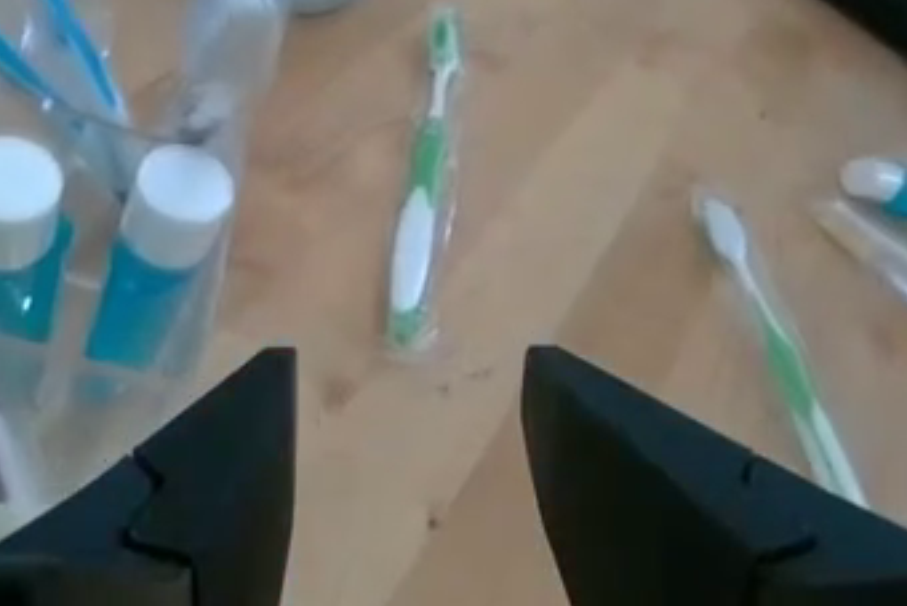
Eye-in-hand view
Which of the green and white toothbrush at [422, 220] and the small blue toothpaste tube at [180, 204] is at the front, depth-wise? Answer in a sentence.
Between the green and white toothbrush at [422, 220] and the small blue toothpaste tube at [180, 204], the lens is nearest to the small blue toothpaste tube.
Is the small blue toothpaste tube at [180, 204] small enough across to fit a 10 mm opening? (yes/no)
no
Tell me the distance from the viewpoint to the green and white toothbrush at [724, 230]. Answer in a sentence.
The z-distance from the camera to the green and white toothbrush at [724, 230] is 400 mm.
